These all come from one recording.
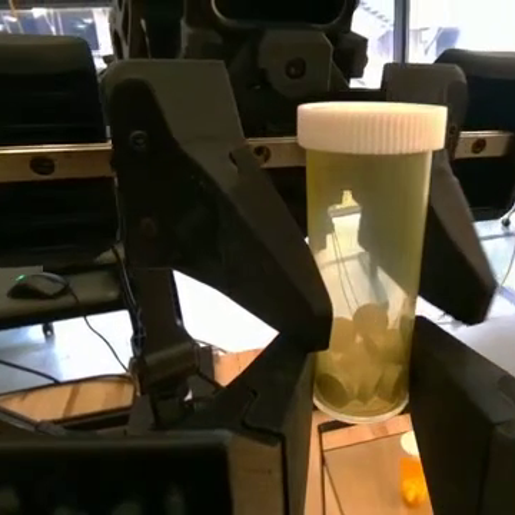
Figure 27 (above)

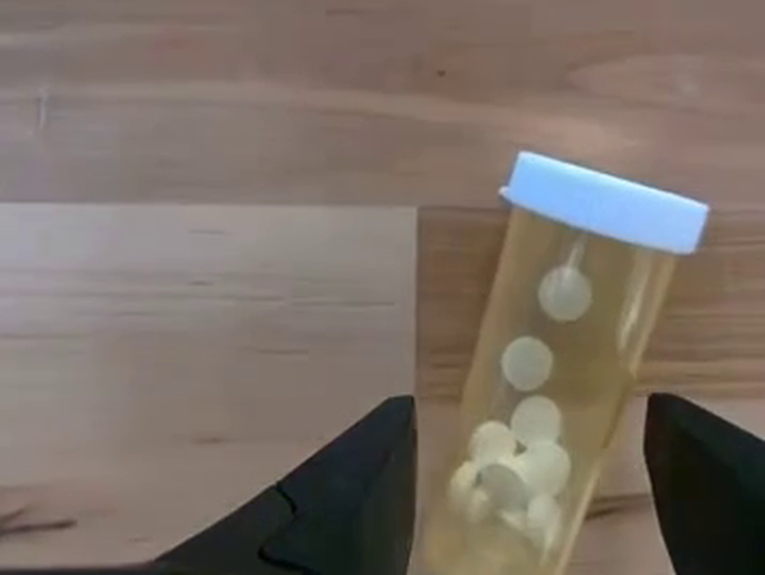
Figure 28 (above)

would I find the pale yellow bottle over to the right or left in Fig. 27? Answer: right
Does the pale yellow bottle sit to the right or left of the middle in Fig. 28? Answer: right
